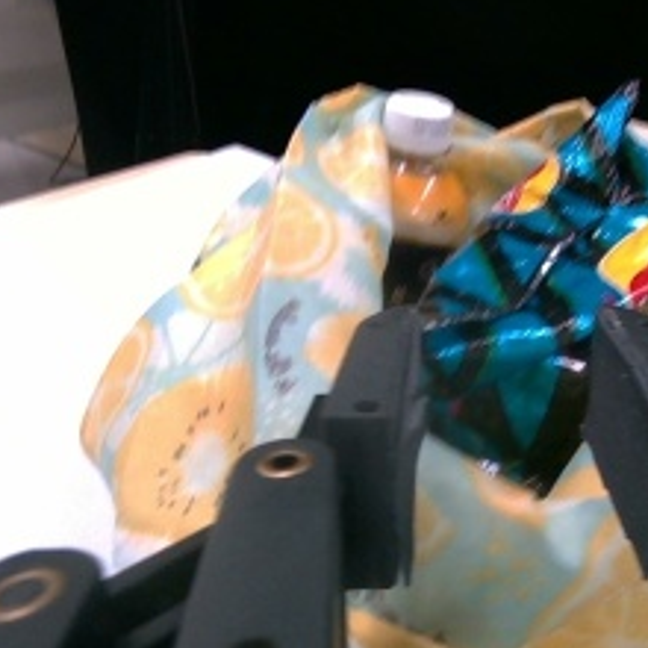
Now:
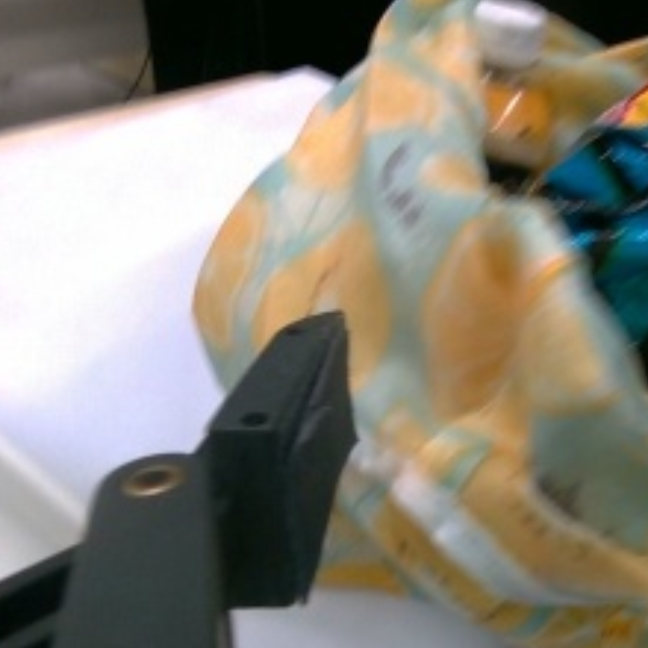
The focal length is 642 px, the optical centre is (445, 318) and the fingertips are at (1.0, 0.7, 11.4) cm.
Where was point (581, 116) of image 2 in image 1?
[491, 192]
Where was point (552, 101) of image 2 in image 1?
[464, 180]
